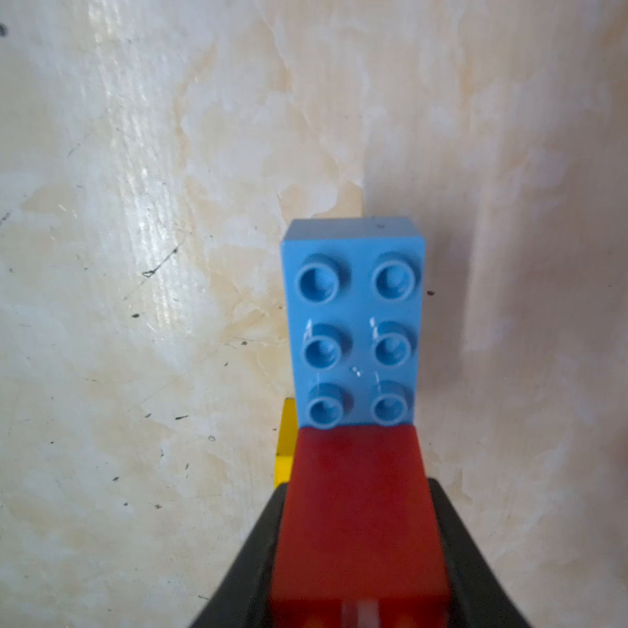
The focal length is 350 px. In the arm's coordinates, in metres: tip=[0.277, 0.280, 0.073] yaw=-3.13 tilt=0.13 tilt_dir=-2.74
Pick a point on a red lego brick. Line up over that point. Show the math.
Red lego brick: pixel (357, 522)
Where the gripper would land: (344, 359)
Gap right in the image ≈ -0.003 m
Gap up in the image ≈ 0.019 m (measured in the arm's xy plane; from this camera angle, the point appears below the landing spot)
Image right, in the arm's axes = (cos(yaw), sin(yaw)) = (cos(-3.13), sin(-3.13)) = (-1.000, -0.012)
Image up, in the arm's axes = (-sin(yaw), cos(yaw)) = (0.012, -1.000)
Move = gap right · image right + gap up · image up = -0.003 · (-1.000, -0.012) + 0.019 · (0.012, -1.000) = (0.003, -0.019) m
New position = tip + move = (0.277, 0.280) + (0.003, -0.019) = (0.280, 0.261) m
Length of the move = √(0.003² + (-0.019)²) = 0.019 m
Lined up already (within 0.02 m)? 0.019 < 0.02, so yes
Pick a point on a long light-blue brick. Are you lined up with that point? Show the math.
Long light-blue brick: pixel (355, 321)
Where the gripper would land: (344, 359)
Gap right in the image ≈ -0.001 m
Gap up in the image ≈ 0.049 m
Image right, in the arm's axes = (cos(yaw), sin(yaw)) = (cos(-3.13), sin(-3.13)) = (-1.000, -0.012)
Image up, in the arm's axes = (-sin(yaw), cos(yaw)) = (0.012, -1.000)
Move = gap right · image right + gap up · image up = -0.001 · (-1.000, -0.012) + 0.049 · (0.012, -1.000) = (0.002, -0.049) m
New position = tip + move = (0.277, 0.280) + (0.002, -0.049) = (0.279, 0.231) m
Length of the move = √(0.002² + (-0.049)²) = 0.049 m
Lined up (within 0.02 m)? 0.049 ≥ 0.02, so no
